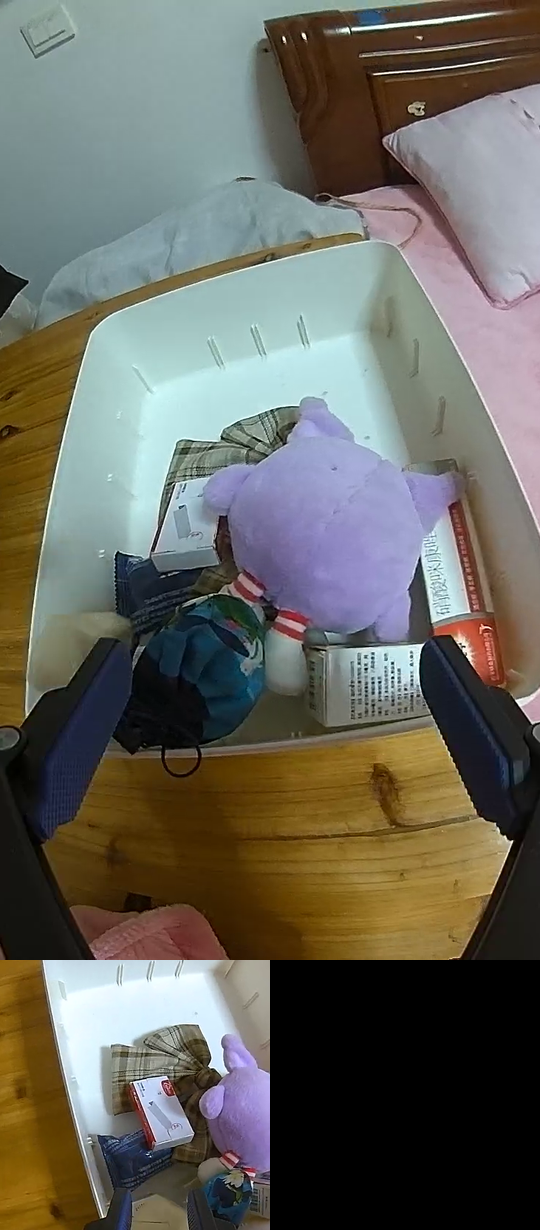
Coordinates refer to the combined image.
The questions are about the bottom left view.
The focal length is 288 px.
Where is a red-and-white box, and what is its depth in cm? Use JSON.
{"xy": [161, 1110], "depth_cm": 24.6}
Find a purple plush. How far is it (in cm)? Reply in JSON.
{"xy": [250, 1115], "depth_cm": 21.3}
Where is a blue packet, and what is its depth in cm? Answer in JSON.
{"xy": [133, 1159], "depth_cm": 24.6}
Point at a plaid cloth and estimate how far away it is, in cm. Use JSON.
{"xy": [157, 1054], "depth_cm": 27.3}
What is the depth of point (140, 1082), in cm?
25.9
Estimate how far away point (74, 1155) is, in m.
0.273
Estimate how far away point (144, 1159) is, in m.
0.246
